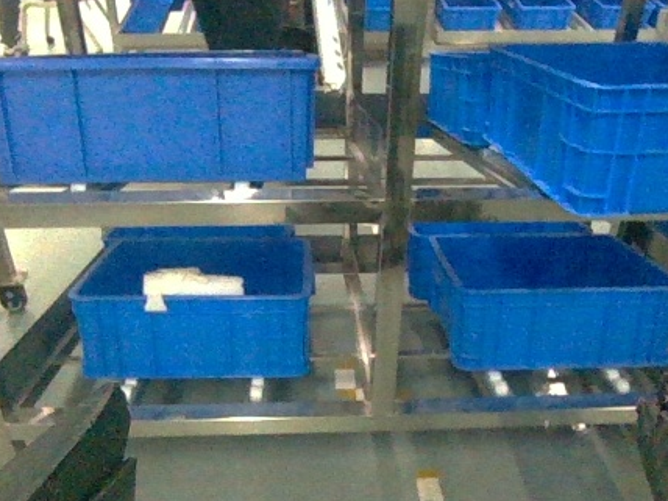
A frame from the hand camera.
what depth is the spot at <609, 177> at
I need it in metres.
About 0.766 metres.

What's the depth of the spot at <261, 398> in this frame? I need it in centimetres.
About 113.8 centimetres.

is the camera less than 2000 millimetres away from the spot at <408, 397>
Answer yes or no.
Yes.

